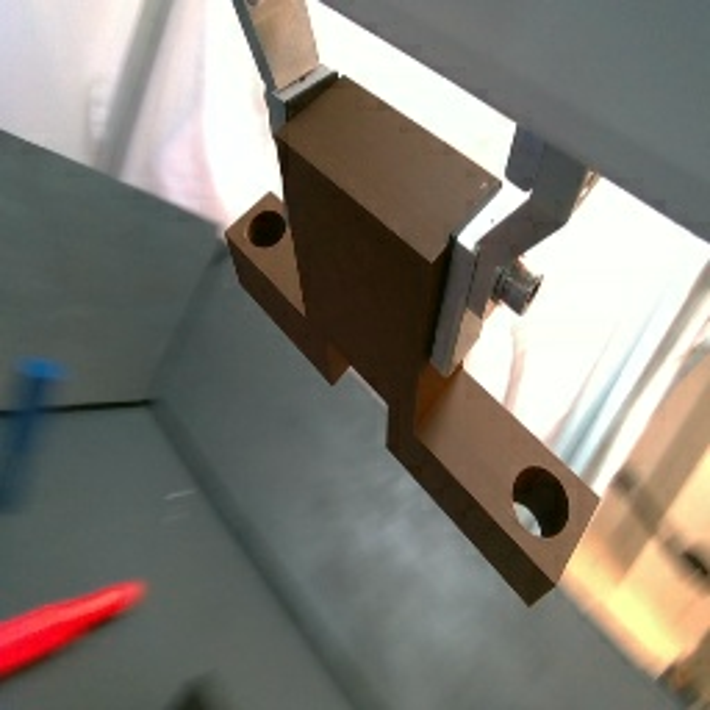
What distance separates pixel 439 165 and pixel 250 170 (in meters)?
0.636

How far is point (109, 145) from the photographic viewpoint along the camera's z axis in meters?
0.848

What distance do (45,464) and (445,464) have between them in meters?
0.377

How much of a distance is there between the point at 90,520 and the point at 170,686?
135mm

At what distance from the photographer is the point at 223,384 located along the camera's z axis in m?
0.555

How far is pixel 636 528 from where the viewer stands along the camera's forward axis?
986 mm

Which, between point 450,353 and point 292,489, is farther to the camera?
point 292,489

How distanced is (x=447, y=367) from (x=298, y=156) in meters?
0.077

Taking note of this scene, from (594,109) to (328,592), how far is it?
0.428m

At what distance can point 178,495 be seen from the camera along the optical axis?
1.496 ft

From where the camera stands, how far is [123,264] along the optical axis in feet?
1.690

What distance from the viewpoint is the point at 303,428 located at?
0.524 metres

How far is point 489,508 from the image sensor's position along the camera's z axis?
0.180 m

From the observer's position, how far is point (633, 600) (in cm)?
96.6

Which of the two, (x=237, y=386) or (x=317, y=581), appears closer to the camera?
(x=317, y=581)

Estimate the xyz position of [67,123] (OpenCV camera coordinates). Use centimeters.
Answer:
(-53.4, -33.7, 82.3)

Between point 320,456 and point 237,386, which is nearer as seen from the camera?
point 320,456

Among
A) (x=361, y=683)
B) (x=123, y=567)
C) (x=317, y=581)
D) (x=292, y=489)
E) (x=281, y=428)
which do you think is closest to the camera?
(x=123, y=567)

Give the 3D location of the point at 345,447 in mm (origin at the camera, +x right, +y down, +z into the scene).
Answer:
(-2, 79, 512)

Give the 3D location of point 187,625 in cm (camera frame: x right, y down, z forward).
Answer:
(-13.1, 16.5, 35.5)

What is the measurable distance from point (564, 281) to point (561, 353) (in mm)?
62

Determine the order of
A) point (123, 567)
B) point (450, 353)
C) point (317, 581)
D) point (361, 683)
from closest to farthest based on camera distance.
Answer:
point (450, 353)
point (123, 567)
point (361, 683)
point (317, 581)

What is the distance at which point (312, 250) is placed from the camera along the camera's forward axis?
17.7 cm
